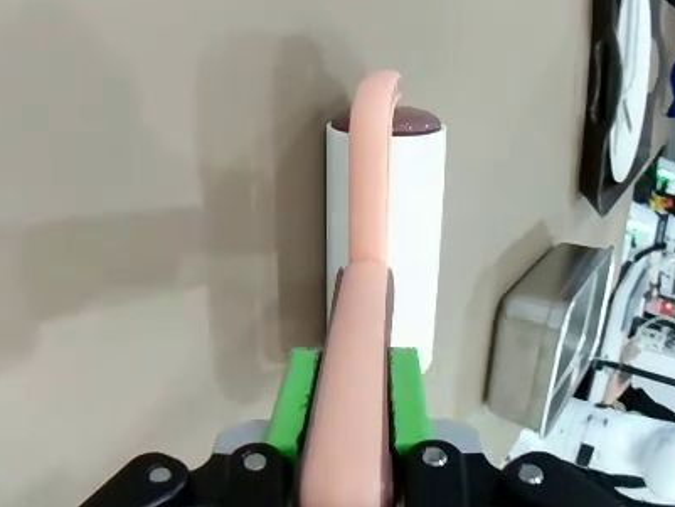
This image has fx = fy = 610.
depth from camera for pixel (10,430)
Approx. 0.147 metres.
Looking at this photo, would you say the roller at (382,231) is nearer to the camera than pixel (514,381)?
Yes.
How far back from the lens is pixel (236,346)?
Approx. 0.218 metres.
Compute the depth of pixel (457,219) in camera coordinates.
Approx. 0.354 metres.
